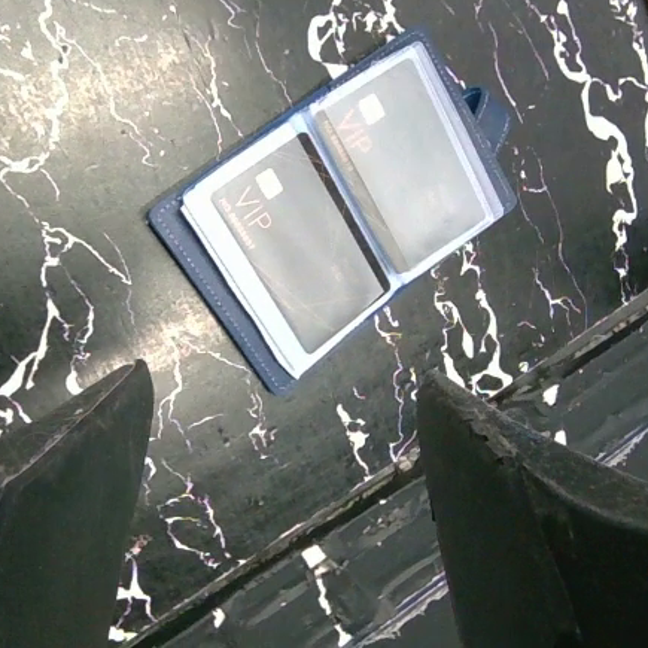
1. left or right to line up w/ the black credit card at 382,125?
Easy: right.
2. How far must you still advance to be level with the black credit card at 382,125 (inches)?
It's 6.5 in.
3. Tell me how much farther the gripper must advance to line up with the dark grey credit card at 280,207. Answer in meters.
About 0.126 m.
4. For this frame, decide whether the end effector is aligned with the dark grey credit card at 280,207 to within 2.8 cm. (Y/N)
N
